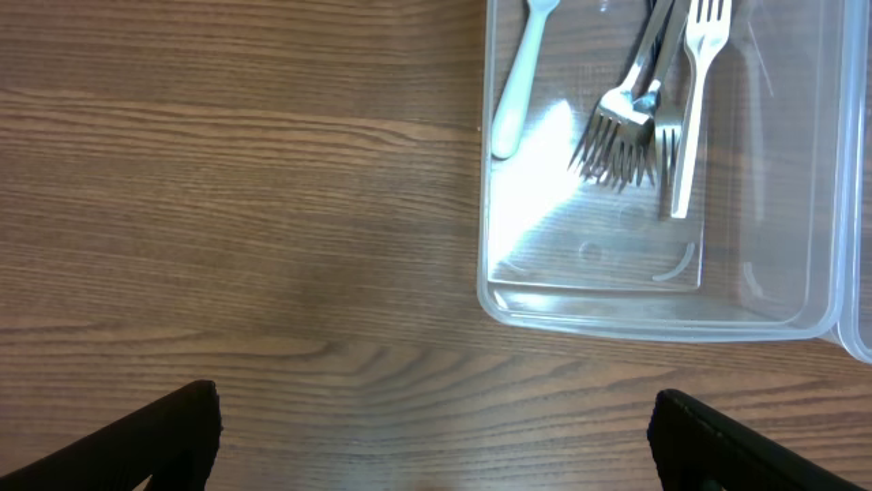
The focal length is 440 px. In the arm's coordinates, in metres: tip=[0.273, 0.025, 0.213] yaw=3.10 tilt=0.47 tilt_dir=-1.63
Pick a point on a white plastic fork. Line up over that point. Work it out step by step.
White plastic fork: at (706, 34)
Going straight down, the gripper lands at: (432, 300)
Gap right in the picture ≈ 0.188 m
Gap up in the picture ≈ 0.189 m
Picture right, in the arm's axes = (cos(yaw), sin(yaw)) = (cos(3.10), sin(3.10)) = (-0.999, 0.042)
Picture up, in the arm's axes = (-sin(yaw), cos(yaw)) = (-0.042, -0.999)
Move = gap right * picture right + gap up * picture up = 0.188 * (-0.999, 0.042) + 0.189 * (-0.042, -0.999) = (-0.196, -0.181) m
Goal = tip + move = (0.273, 0.025) + (-0.196, -0.181) = (0.077, -0.156) m
Length of the move = sqrt((-0.196)^2 + (-0.181)^2) = 0.267 m
Lined up before the move (within 0.02 m)? 0.267 >= 0.02, so no
